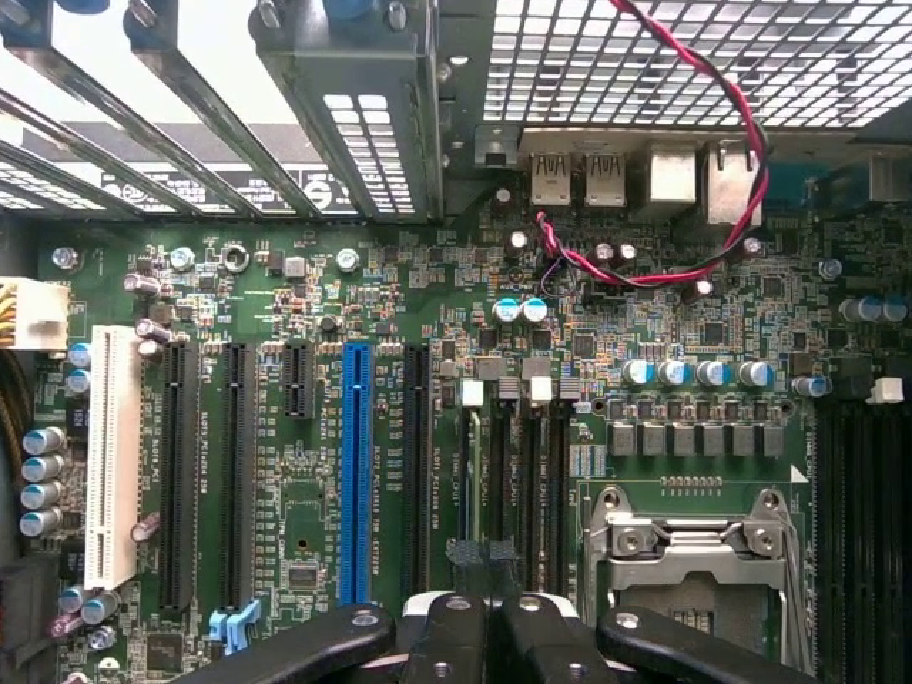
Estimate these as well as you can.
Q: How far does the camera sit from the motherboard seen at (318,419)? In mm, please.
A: About 196 mm
